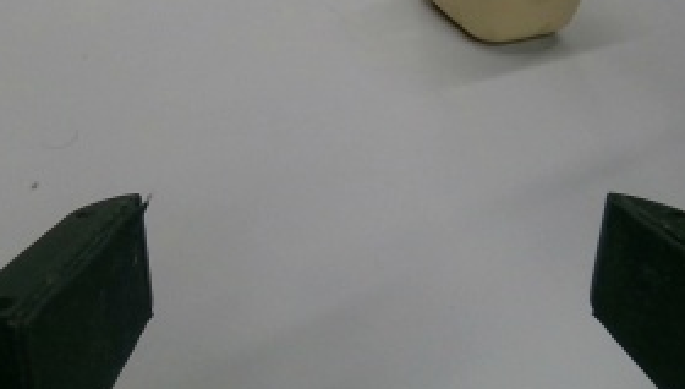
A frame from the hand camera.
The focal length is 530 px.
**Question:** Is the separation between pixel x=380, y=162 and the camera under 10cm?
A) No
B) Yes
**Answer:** A

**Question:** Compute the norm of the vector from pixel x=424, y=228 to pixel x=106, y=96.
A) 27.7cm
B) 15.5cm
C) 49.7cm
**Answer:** B

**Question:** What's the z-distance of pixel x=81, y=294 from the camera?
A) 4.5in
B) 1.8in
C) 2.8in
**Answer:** C

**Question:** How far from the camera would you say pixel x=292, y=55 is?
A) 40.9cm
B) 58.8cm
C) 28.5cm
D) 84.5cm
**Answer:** C

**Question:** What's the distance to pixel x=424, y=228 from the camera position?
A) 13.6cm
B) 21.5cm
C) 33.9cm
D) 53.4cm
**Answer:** B

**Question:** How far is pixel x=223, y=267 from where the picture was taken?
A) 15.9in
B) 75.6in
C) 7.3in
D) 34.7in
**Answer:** C

